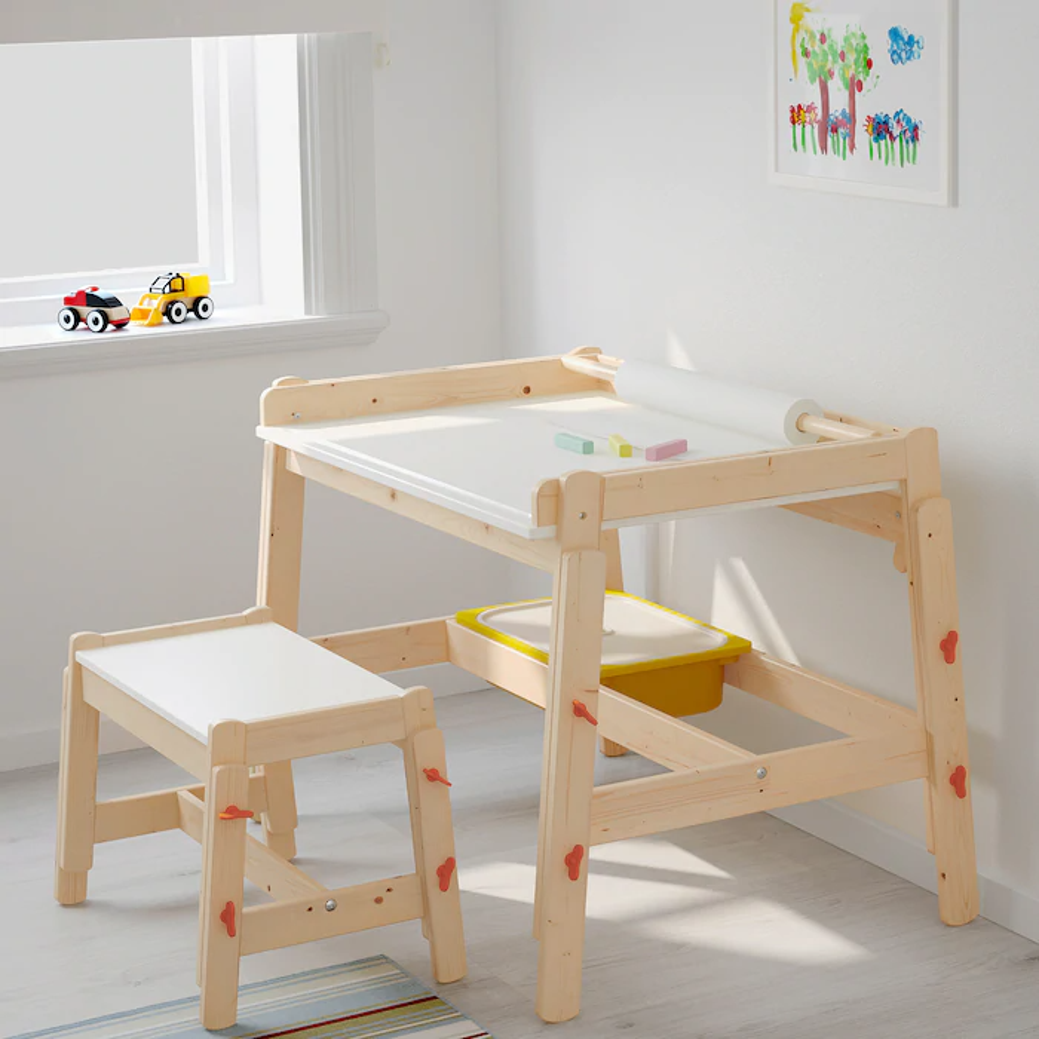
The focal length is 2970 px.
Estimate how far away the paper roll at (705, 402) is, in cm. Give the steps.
Edge pixels: (612, 383), (814, 438)
Actual size ≈ 31.2 cm
Size in pixels = √((814 - 612)² + (438 - 383)²) = 209 px
Distance = focal length × actual size / size in pixels = 2970 × 31.2 / 209 = 443.4 cm
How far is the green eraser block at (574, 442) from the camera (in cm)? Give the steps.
Edge pixels: (554, 438), (594, 448)
Actual size ≈ 6.0 cm
Size in pixels = √((594 - 554)² + (448 - 438)²) = 41 px
Distance = focal length × actual size / size in pixels = 2970 × 6.0 / 41 = 434.6 cm
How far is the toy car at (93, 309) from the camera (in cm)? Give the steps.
Edge pixels: (58, 313), (130, 316)
Actual size ≈ 13.4 cm
Size in pixels = √((130 - 58)² + (316 - 313)²) = 72 px
Distance = focal length × actual size / size in pixels = 2970 × 13.4 / 72 = 552.8 cm
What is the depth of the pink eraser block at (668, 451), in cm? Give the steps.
Edge pixels: (644, 456), (688, 445)
Actual size ≈ 6.3 cm
Size in pixels = √((688 - 644)² + (456 - 445)²) = 45 px
Distance = focal length × actual size / size in pixels = 2970 × 6.3 / 45 = 415.8 cm
